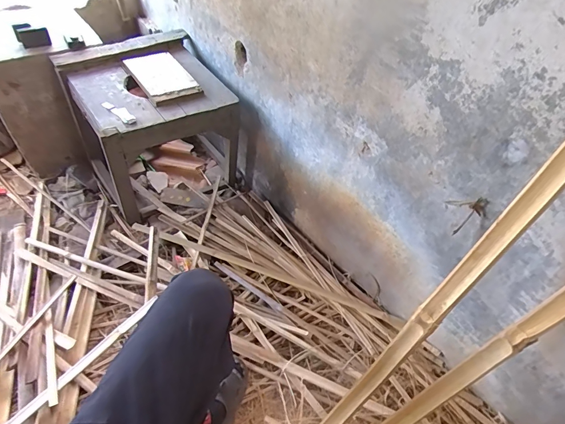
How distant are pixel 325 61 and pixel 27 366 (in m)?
1.004

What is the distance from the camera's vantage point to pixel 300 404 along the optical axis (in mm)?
893

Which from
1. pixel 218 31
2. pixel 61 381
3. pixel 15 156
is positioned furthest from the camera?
pixel 15 156

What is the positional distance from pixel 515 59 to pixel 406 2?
0.207 m

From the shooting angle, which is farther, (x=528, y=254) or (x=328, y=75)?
(x=328, y=75)

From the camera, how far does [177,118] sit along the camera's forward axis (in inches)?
39.29

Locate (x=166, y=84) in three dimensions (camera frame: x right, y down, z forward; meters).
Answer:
(-0.348, -0.382, 1.058)

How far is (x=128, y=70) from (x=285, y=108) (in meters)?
0.493

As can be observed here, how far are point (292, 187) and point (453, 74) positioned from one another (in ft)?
2.097

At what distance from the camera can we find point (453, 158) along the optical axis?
26.71 inches

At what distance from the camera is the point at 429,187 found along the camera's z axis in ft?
2.461

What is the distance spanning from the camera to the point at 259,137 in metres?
1.176

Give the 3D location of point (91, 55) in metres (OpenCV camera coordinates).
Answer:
(-0.556, -0.455, 1.023)

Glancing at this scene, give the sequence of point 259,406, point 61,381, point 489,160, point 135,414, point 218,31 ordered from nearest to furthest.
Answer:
point 135,414 → point 489,160 → point 61,381 → point 259,406 → point 218,31

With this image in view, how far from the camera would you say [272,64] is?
3.190 feet

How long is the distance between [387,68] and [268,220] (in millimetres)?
694

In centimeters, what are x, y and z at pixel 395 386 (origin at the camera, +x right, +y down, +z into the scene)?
(29.3, 45.2, 91.4)

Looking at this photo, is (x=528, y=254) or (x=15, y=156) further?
(x=15, y=156)

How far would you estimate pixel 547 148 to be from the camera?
0.545 metres

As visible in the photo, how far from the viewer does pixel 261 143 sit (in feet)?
3.847

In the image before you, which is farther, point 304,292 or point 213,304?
point 304,292

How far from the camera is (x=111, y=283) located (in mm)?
1030

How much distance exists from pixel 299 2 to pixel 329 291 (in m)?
0.769
